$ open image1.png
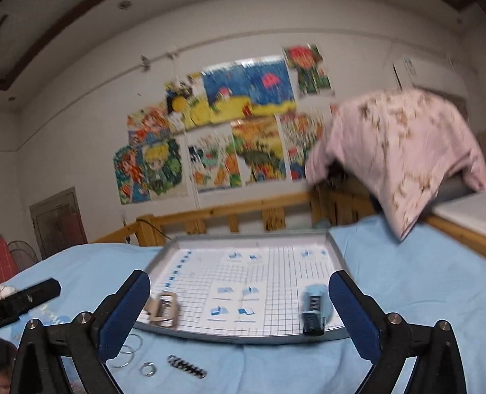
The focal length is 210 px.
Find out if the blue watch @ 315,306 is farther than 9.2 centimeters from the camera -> Yes.
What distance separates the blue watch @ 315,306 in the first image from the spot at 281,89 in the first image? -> 118.7 centimeters.
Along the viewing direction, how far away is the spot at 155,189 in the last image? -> 124.1 centimeters.
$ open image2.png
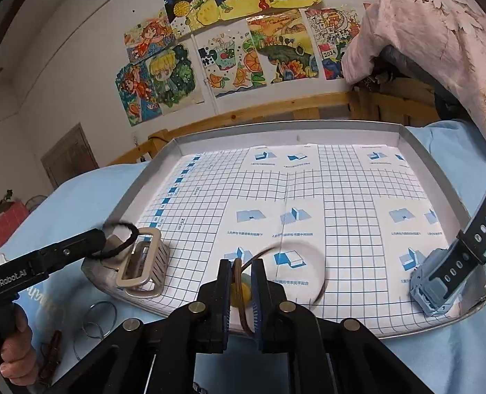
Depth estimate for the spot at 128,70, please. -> 94.1 centimeters.
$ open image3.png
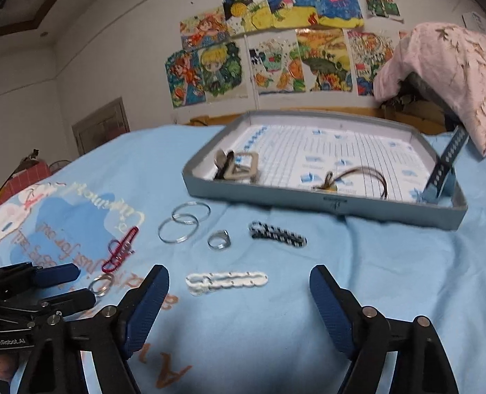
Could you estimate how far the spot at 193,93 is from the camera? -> 117.9 centimeters.
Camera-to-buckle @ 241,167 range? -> 24.9 centimeters.
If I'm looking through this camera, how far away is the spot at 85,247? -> 19.2 centimeters.
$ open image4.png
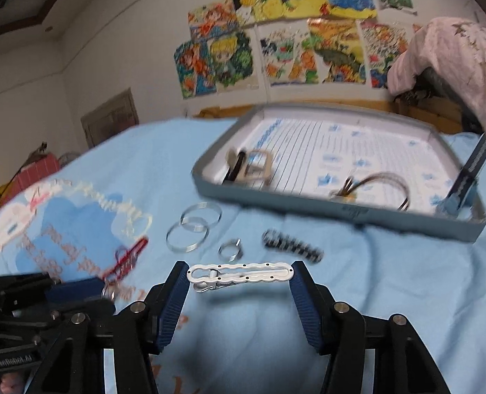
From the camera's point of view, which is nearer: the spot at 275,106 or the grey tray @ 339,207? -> The grey tray @ 339,207.
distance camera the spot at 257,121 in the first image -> 114.9 centimeters.
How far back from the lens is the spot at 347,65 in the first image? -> 105.6 centimeters.
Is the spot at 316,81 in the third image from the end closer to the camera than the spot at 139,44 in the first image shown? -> Yes.
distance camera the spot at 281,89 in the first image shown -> 111.5 centimeters.
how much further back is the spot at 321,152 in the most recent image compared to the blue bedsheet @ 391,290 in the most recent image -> 16.9 centimeters.
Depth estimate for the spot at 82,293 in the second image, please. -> 17.1 centimeters.
